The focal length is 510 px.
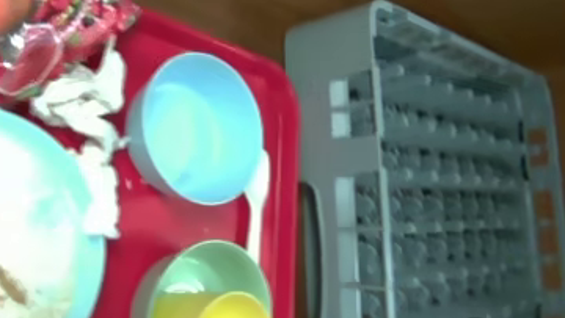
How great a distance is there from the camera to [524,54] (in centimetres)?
99.8

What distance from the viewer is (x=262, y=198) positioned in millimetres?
482

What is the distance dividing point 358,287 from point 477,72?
0.402m

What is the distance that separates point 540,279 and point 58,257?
755 mm

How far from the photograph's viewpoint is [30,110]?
320 millimetres

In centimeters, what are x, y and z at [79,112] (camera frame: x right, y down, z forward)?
(-13.6, -3.2, 32.6)

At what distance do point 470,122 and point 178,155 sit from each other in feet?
1.544

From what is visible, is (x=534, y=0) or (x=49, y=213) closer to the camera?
(x=49, y=213)

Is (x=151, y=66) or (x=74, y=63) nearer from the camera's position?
(x=74, y=63)

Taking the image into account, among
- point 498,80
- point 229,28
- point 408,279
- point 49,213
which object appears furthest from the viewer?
point 498,80

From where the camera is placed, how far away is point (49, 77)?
32.8cm

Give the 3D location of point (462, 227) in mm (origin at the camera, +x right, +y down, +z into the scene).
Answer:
(235, 92, 713)

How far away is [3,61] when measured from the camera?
32.3 centimetres

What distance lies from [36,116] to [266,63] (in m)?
0.237

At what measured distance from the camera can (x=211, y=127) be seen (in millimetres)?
448

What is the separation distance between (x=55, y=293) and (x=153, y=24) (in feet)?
0.739

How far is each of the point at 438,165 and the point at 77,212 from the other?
48.2 centimetres

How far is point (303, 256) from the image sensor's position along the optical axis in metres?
0.518

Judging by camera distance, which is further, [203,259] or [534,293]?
[534,293]

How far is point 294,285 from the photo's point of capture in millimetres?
492

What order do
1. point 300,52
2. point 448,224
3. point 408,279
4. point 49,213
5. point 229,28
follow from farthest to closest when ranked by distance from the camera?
point 448,224, point 408,279, point 300,52, point 229,28, point 49,213

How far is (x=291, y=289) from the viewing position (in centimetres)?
48.8

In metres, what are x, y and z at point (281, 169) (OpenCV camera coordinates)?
(-0.002, 0.011, 0.511)
